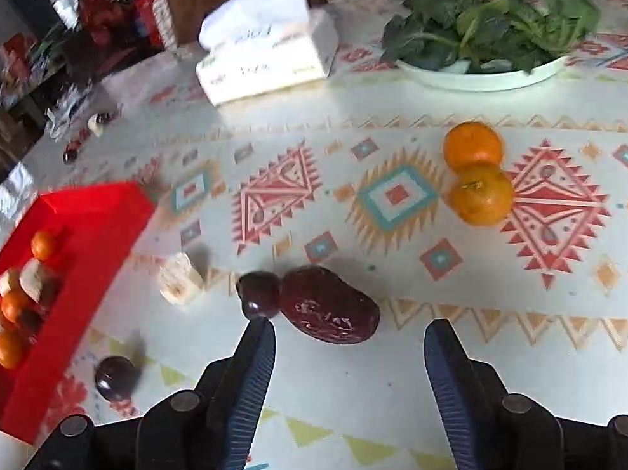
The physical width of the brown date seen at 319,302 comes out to 1.1 in.
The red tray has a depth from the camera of 10.7 in.
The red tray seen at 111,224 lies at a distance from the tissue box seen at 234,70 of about 8.0 in.
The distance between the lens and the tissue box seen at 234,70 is 14.6 in.
